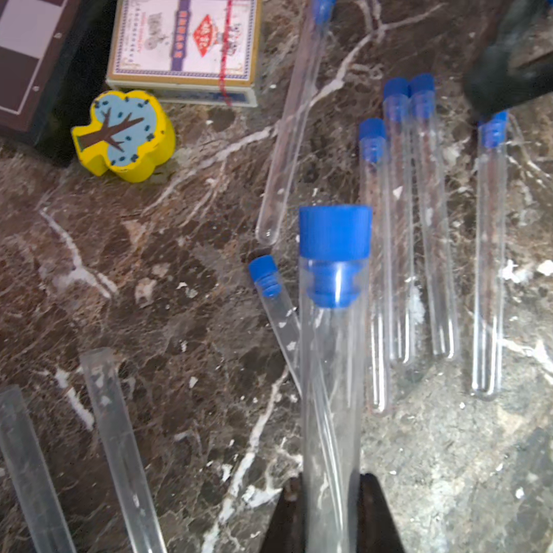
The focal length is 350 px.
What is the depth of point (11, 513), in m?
0.196
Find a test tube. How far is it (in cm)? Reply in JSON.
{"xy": [5, 402], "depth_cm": 19.8}
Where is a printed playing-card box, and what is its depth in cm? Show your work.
Location: (169, 60)
Edge pixels: (112, 44), (257, 52)
Span in the image = √((257 - 112)² + (52 - 44)²) = 145 px
Physical span ≈ 8.8 cm
Depth = focal length × physical span / span in the image = 350 × 8.8 / 145 = 21.2 cm
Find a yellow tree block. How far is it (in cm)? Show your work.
Location: (125, 141)
Edge pixels: (88, 170), (159, 103)
Span in the image = √((159 - 88)² + (170 - 103)²) = 98 px
Physical span ≈ 5.6 cm
Depth = focal length × physical span / span in the image = 350 × 5.6 / 98 = 20.0 cm
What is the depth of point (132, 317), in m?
0.207
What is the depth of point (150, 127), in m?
0.205
